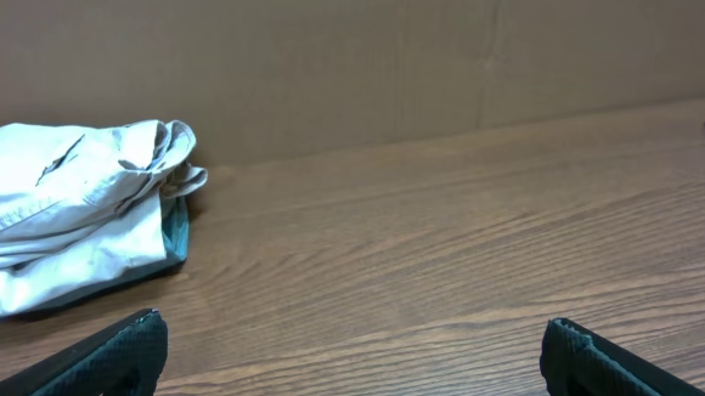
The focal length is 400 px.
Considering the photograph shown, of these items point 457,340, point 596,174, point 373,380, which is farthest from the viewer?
point 596,174

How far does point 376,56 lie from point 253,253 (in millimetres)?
328

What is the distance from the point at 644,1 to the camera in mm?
605

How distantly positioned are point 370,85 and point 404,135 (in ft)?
0.343

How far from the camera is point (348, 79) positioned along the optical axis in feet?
1.869

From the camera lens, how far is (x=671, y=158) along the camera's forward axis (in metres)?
0.521

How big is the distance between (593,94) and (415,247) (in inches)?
20.07

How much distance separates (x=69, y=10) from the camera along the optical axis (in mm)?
455

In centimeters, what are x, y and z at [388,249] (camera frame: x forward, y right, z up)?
(39.9, 3.6, -5.2)

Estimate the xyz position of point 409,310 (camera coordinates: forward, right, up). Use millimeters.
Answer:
(326, 47, -93)

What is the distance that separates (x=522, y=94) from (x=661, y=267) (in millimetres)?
380

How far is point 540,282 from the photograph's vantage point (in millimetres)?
342

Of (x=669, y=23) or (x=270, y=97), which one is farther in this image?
(x=669, y=23)

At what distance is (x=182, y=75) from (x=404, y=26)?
1.006ft

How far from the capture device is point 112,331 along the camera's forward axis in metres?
0.080

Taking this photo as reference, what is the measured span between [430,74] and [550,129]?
0.223 metres

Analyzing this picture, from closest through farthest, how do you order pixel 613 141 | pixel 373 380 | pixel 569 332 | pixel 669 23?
pixel 569 332
pixel 373 380
pixel 613 141
pixel 669 23

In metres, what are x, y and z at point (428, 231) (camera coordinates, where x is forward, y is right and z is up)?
(0.419, 0.081, -0.035)

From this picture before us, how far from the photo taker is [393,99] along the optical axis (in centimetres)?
60.1

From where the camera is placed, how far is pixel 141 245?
33.4 cm

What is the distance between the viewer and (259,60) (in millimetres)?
529

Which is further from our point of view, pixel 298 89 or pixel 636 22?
pixel 636 22

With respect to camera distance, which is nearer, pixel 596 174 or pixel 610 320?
pixel 610 320
